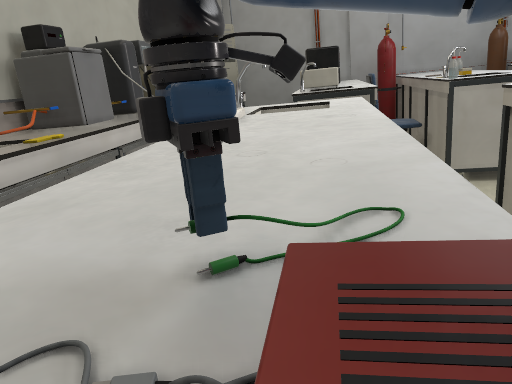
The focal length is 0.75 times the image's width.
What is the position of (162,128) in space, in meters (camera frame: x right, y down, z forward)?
(-0.076, -0.052, 0.313)

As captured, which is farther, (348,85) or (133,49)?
(348,85)

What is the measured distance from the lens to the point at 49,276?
38.6 cm

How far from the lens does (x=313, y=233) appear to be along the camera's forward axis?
0.424m

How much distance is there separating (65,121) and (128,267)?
224.9 centimetres

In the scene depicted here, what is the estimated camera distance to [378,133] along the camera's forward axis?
100.7 cm

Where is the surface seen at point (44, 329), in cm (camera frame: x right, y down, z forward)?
(-16.3, 10.6, 29.8)

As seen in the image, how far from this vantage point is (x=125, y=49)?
281.9cm

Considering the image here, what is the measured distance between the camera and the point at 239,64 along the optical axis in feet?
20.361

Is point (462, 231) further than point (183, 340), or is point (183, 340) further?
point (462, 231)

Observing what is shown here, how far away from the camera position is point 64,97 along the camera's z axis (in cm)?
228.4

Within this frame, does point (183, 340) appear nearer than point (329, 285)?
No

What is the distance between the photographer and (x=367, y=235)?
1.299 feet

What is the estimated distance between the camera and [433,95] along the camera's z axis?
12.588 feet

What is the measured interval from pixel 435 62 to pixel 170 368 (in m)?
6.415

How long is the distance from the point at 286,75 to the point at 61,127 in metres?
2.383

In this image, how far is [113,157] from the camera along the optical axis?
2125 millimetres

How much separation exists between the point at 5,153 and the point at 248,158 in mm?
1032

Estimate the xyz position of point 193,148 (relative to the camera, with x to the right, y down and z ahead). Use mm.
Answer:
(-48, -33, 295)

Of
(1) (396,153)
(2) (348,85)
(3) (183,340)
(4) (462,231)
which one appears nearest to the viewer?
(3) (183,340)

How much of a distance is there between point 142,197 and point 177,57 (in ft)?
1.262

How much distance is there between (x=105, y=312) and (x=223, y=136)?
172 millimetres

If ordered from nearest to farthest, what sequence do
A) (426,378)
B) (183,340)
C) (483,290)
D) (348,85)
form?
1. (426,378)
2. (483,290)
3. (183,340)
4. (348,85)
